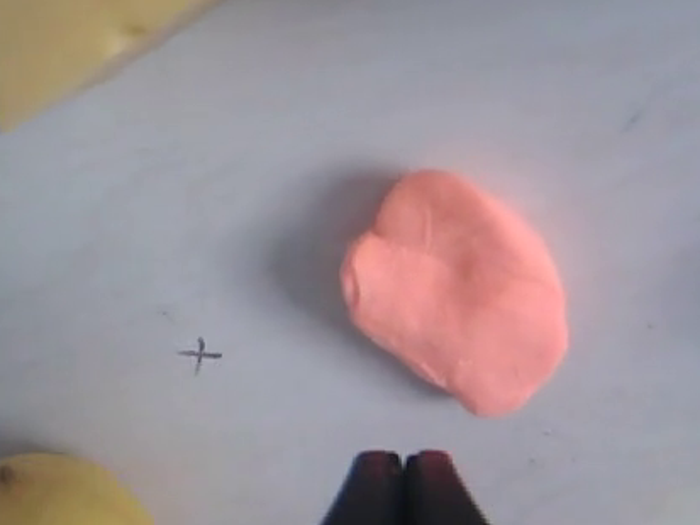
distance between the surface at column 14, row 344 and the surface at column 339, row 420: 8cm
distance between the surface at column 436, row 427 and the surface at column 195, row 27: 10cm
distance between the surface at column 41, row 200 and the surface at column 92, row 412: 6cm
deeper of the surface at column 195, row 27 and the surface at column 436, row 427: the surface at column 436, row 427
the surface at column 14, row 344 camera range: 21cm
